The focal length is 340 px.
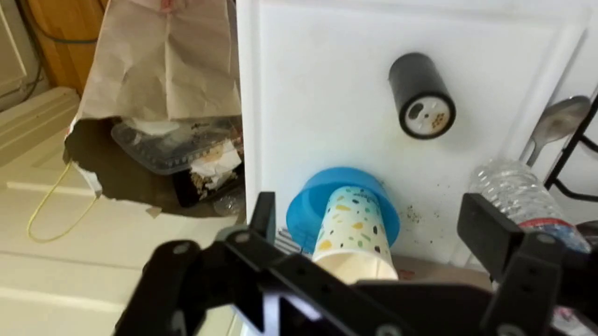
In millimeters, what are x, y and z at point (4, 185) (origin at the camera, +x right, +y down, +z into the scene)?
(-1020, 55, 1177)

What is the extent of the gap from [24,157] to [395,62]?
157.1 centimetres

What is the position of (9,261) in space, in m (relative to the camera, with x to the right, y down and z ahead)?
(-0.699, 0.220, 0.820)

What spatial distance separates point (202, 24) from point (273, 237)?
0.619 metres

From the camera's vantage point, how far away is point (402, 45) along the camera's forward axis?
29.8 cm

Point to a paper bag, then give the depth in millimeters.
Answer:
(168, 70), 559 millimeters

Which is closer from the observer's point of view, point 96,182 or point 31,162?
point 96,182

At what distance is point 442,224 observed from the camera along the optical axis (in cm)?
39.5

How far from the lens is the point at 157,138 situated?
65.1 centimetres

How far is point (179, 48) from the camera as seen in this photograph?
23.28 inches

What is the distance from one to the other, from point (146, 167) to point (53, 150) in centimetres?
106.8

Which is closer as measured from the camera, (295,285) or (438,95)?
(295,285)

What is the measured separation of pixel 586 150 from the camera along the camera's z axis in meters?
0.373

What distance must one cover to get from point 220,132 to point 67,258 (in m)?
0.536

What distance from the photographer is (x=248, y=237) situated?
0.116m

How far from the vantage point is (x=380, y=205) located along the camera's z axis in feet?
1.198

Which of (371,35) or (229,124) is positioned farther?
(229,124)

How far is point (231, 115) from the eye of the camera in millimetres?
594
